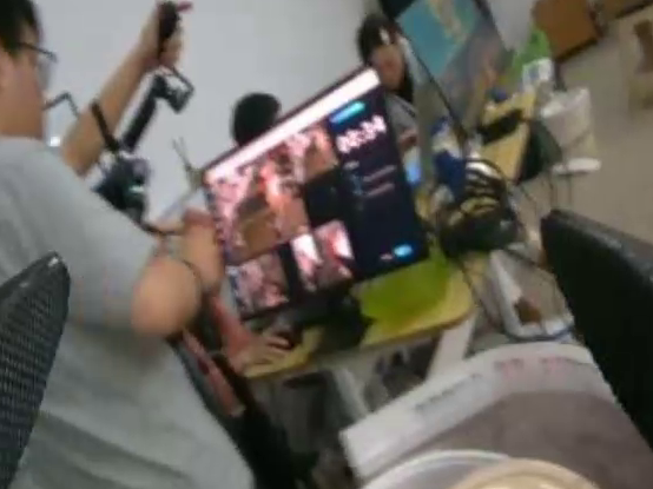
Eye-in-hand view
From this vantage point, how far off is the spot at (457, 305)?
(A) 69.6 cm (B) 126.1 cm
(B) 126.1 cm
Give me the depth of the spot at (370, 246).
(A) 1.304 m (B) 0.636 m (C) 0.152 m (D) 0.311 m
(A) 1.304 m
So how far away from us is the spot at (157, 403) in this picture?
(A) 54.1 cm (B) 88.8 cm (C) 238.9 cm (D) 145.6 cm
(B) 88.8 cm
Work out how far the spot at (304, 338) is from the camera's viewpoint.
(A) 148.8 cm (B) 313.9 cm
(A) 148.8 cm
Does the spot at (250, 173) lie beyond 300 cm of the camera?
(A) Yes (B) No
(B) No
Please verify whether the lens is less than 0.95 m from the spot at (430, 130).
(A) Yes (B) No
(B) No
